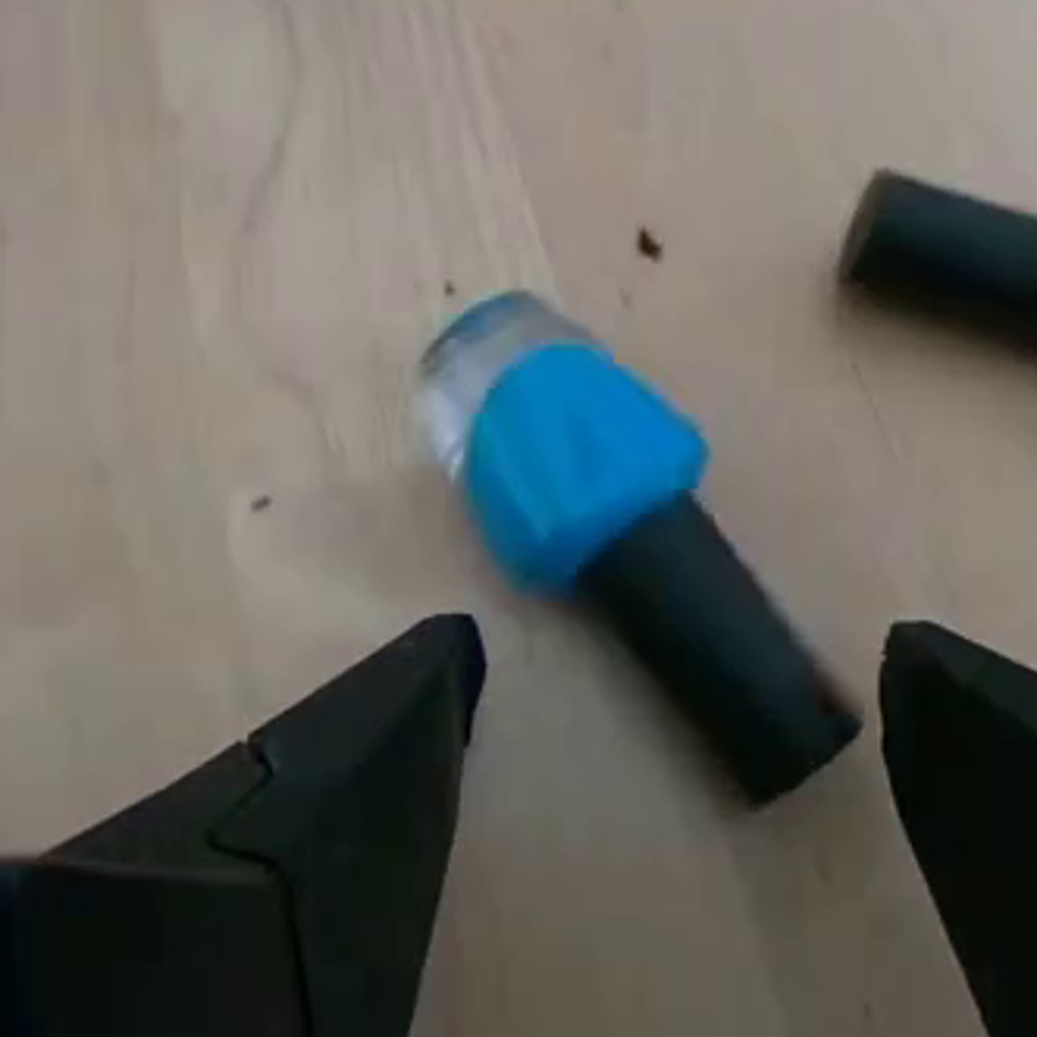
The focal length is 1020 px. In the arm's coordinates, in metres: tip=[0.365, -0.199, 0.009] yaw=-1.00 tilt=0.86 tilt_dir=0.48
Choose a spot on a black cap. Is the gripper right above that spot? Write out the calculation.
Black cap: pixel (979, 261)
Going straight down, the gripper lands at: (666, 658)
Offset right in the picture: about 0.043 m
Offset up in the picture: about 0.053 m
Picture right, in the arm's axes = (cos(yaw), sin(yaw)) = (cos(-1.00), sin(-1.00)) = (0.540, -0.841)
Picture up, in the arm's axes = (-sin(yaw), cos(yaw)) = (0.841, 0.540)
Move = offset right * picture right + offset up * picture up = 0.043 * (0.540, -0.841) + 0.053 * (0.841, 0.540) = (0.068, -0.008) m
Goal = tip + move = (0.365, -0.199) + (0.068, -0.008) = (0.433, -0.207) m
Distance to move = sqrt(0.068^2 + (-0.008)^2) = 0.068 m
Lined up (within 0.02 m)? 0.068 >= 0.02, so no
